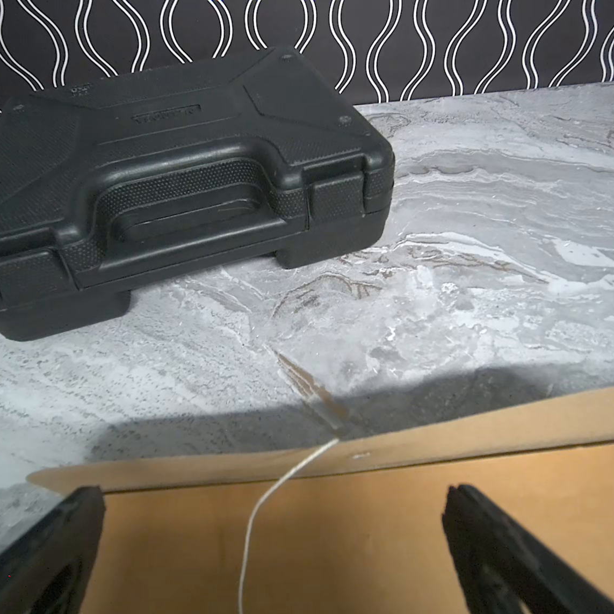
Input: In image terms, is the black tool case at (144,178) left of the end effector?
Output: Yep.
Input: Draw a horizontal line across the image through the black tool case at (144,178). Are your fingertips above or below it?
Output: Below.
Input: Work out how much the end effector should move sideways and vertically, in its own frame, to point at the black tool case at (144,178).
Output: 0.072 m to the left and 0.058 m up.
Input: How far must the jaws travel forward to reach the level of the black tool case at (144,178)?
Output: ~0.139 m.
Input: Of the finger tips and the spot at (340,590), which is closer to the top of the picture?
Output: The finger tips.
